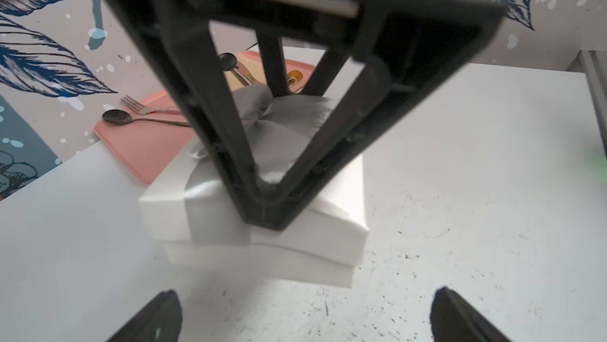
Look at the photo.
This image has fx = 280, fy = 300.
From the end effector fingertips to the jewelry box near (x=168, y=210) it is 5.4 centimeters.
